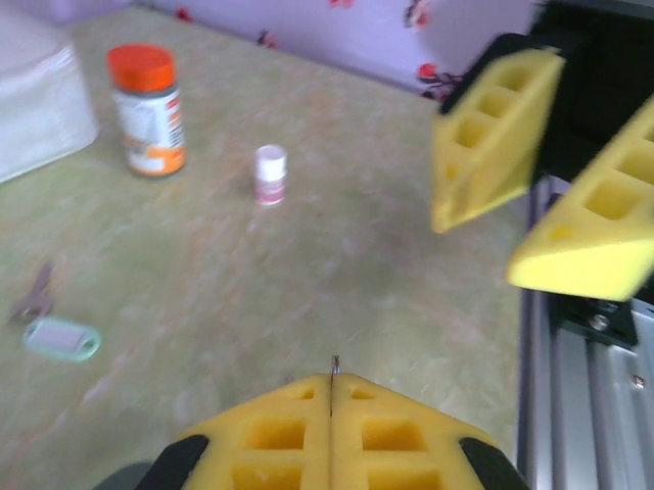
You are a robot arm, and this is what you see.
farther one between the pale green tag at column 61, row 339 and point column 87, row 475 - The pale green tag at column 61, row 339
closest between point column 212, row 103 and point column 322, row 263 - Point column 322, row 263
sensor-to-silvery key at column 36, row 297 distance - 28 centimeters
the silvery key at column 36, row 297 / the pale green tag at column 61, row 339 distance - 5 centimeters
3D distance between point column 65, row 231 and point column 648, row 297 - 53 centimeters
